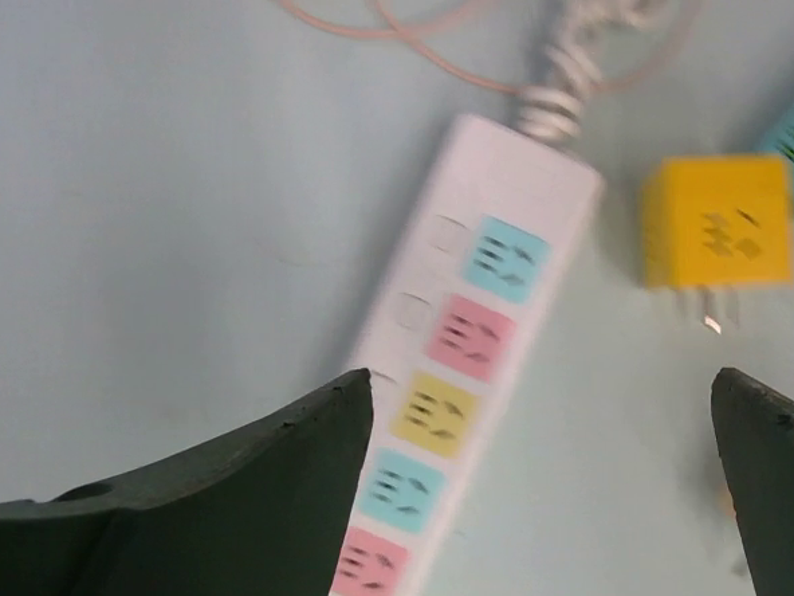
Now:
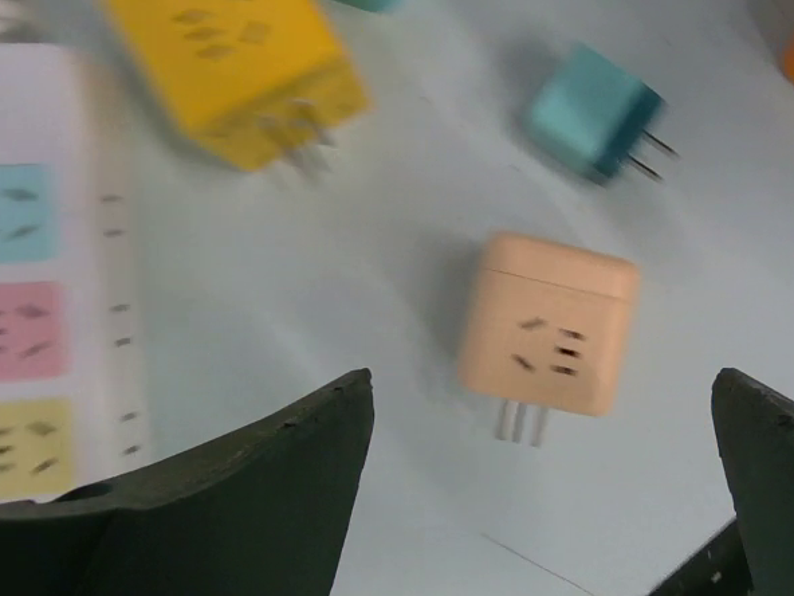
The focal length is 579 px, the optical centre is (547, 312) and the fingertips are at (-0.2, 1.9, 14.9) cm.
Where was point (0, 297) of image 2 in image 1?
[475, 312]
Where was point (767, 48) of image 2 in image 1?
out of view
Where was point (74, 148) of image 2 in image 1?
[569, 240]
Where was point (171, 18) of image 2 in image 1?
[701, 213]
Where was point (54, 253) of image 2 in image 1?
[522, 302]
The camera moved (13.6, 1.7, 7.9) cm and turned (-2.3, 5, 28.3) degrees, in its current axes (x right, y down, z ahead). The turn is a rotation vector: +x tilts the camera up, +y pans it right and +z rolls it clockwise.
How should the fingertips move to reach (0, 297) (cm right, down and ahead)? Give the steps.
In image 1: (475, 312)
Lens distortion: small
Corrected for the turn = (475, 312) rotated by (2.3, -5, -28.3) degrees = (428, 336)
Shift in x = 428 - 0 = 428 px
Pixels from centre = 428 - 547 = -119 px
Depth = (focal length × move right - pixels from centre × move ahead) / shift = (579 × 13.6 - (-119) × 7.9) / 428 = (7874.4 - (-940.1)) / 428 = 8814.5 / 428 = 20.6 cm
Right of the camera ≈ -19.7 cm
Down from the camera ≈ -0.5 cm
From the fingertips = (right, down, depth) - fingertips = (-19.7, -0.5, 20.6) - (-0.2, 1.9, 14.9) = (-19.5, -2.4, 5.7) cm
Between the fingers? no
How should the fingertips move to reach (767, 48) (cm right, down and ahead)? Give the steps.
In image 1: out of view, so can't triangulate
Depth by eye ≈ 26.9 cm
Right of the camera ≈ 10.4 cm
Down from the camera ≈ -12.3 cm
From the fingertips = (right, down, depth) - fingertips = (10.4, -12.3, 26.9) - (-0.2, 1.9, 14.9) = (10.6, -14.2, 12.0) cm
Between the fingers? no
